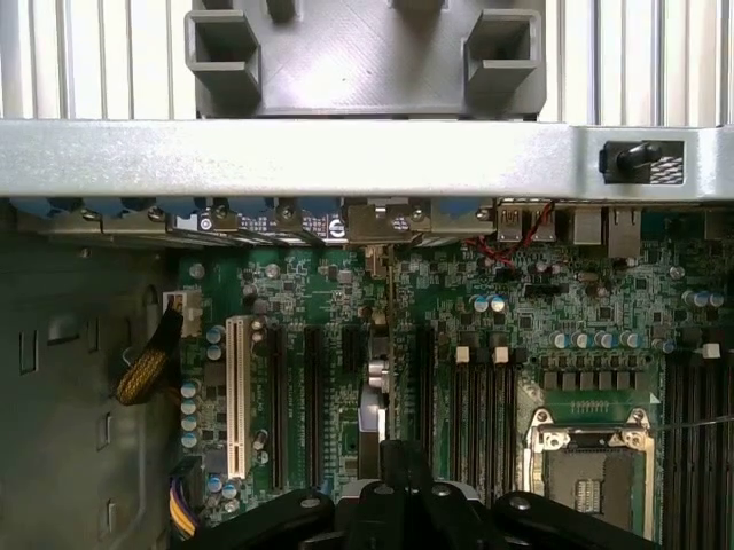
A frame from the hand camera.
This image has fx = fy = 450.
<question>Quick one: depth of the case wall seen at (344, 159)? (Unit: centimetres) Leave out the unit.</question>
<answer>10</answer>
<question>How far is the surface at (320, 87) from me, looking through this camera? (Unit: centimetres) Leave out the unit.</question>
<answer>26</answer>
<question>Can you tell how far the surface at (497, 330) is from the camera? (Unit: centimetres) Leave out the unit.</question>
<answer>25</answer>
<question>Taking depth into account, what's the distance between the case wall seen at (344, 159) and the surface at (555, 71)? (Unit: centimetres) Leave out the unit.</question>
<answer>24</answer>
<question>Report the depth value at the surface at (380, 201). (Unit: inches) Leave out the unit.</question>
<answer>5</answer>
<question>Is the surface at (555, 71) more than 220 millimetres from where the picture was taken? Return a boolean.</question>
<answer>true</answer>
